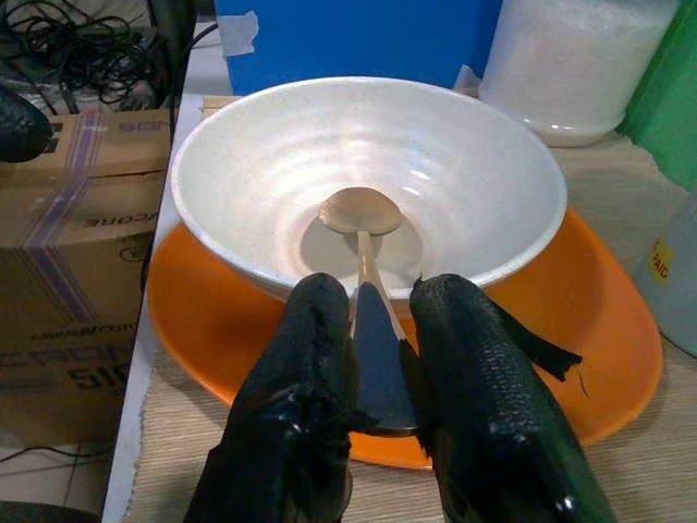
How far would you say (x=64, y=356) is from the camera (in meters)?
0.642

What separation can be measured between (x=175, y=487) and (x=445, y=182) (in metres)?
0.179

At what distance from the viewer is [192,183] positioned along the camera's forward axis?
0.184 m

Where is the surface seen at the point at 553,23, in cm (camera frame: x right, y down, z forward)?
(13.1, -15.0, 28.0)

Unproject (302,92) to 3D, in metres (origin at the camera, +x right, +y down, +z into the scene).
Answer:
(-0.025, -0.088, 0.233)

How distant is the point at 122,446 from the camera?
6.53 inches

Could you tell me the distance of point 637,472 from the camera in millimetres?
158

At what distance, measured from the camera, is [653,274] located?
0.658 feet

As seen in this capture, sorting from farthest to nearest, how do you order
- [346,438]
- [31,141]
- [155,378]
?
[155,378]
[31,141]
[346,438]

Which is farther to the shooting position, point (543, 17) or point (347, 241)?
point (543, 17)

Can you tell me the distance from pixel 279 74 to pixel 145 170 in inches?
13.95

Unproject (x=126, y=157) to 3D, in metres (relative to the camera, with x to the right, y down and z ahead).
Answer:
(-0.331, -0.150, 0.656)

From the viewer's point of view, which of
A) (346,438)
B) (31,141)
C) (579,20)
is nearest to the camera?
(346,438)

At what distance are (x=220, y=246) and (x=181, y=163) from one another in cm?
5.4

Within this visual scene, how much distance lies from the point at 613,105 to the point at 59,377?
0.786 m

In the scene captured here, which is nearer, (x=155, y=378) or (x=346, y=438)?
(x=346, y=438)

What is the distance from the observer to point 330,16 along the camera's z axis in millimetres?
339

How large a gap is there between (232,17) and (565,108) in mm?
256

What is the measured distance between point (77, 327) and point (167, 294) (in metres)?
0.507

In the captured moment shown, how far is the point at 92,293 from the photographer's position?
0.567 m

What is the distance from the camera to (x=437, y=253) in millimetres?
217

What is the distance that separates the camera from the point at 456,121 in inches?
8.77

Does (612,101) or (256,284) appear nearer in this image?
(256,284)
